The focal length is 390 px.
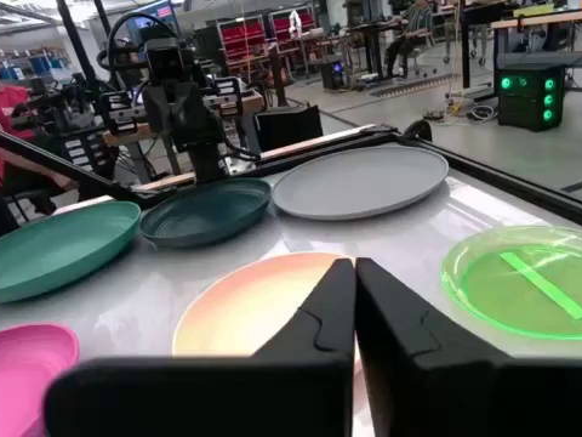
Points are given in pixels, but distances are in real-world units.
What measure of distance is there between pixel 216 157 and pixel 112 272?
0.930ft

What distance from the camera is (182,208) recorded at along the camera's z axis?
639mm

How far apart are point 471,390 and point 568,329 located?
29.7 cm

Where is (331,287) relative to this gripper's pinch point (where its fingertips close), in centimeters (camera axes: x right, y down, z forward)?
(-0.7, -0.4, -2.3)

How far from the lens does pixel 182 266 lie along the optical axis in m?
0.494

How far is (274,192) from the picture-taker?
607 millimetres

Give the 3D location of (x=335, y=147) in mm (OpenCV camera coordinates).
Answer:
(87, -138, 765)

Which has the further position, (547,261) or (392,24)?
(392,24)

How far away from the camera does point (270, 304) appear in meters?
0.381

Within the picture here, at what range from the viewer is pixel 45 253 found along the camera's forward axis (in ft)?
2.021

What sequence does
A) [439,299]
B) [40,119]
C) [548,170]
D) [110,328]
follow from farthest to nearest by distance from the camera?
[548,170] > [40,119] > [110,328] > [439,299]

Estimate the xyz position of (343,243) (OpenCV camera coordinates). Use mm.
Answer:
(61, 29, 454)

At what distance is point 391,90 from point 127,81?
4921 millimetres

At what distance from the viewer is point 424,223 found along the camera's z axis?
447 mm

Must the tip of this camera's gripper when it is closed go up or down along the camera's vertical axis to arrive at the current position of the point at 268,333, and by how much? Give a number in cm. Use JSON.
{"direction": "down", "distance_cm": 8.0}

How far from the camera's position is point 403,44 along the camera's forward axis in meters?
4.706

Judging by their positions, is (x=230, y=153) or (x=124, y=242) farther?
(x=230, y=153)

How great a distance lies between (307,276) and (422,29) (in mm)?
5007

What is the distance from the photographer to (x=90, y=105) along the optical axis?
2069mm

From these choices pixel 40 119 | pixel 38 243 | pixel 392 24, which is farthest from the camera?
pixel 392 24

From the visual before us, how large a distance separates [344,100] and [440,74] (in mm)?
1272

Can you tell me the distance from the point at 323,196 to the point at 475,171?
21.5 centimetres

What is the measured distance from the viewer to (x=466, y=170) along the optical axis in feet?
1.804

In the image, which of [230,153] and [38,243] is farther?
[230,153]

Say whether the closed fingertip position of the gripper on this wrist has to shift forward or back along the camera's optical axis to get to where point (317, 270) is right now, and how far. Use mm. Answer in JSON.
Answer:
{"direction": "forward", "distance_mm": 303}

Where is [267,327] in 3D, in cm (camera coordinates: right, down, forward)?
(-2.1, 9.6, 35.1)

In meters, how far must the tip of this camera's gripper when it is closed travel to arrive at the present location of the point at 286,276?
0.312
